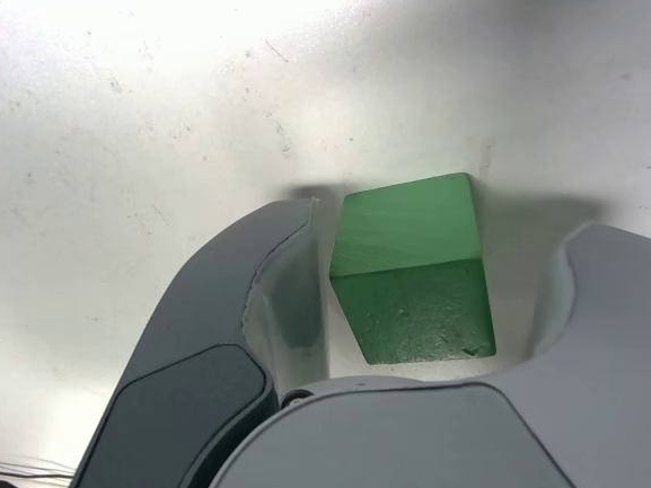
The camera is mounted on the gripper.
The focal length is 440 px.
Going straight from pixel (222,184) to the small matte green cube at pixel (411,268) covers three inches.
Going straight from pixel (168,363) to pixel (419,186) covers four inches.
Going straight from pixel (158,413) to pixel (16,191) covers six inches.
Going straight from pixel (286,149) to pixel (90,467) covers four inches.
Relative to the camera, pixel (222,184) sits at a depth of six inches.
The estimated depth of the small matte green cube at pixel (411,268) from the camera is four inches.
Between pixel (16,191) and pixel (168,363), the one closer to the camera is pixel (168,363).
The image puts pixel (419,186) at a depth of five inches.
